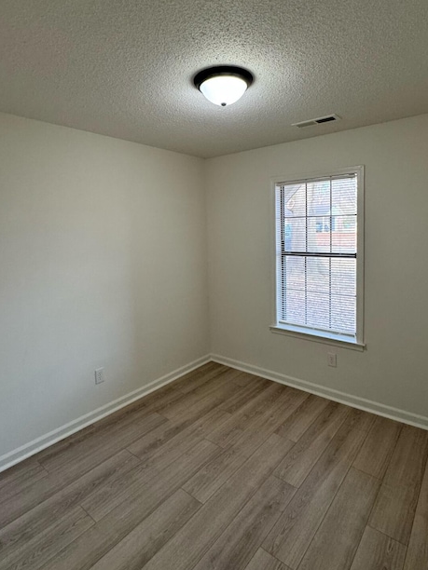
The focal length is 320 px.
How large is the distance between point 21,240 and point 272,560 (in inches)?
96.8

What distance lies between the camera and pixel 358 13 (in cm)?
118

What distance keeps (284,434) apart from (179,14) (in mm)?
2804

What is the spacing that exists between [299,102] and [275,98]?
0.21 meters

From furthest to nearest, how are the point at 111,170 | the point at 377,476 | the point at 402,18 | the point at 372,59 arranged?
1. the point at 111,170
2. the point at 377,476
3. the point at 372,59
4. the point at 402,18

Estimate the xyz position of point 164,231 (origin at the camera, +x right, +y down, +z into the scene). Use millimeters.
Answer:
(-532, -596, 3328)

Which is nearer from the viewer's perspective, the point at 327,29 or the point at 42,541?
the point at 327,29

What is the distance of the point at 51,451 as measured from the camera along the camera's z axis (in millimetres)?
2541

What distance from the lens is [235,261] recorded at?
3639 millimetres

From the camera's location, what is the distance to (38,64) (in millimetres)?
1512

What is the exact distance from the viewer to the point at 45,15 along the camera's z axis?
1.15 metres

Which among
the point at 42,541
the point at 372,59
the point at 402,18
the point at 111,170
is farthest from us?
the point at 111,170

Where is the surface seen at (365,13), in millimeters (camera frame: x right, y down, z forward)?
(626, -1129, 1182)

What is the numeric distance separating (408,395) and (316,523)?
4.57 ft

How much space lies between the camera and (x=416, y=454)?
2.42 metres

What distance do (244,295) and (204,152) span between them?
1.67 m

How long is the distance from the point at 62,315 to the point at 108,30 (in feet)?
6.76

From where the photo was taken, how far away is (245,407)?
3044mm

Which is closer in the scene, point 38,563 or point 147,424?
point 38,563

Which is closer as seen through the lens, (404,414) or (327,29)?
(327,29)

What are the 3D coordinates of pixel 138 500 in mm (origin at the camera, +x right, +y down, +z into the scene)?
(-459, 1280, 2080)

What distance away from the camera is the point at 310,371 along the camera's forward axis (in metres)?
3.27

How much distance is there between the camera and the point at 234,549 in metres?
1.77
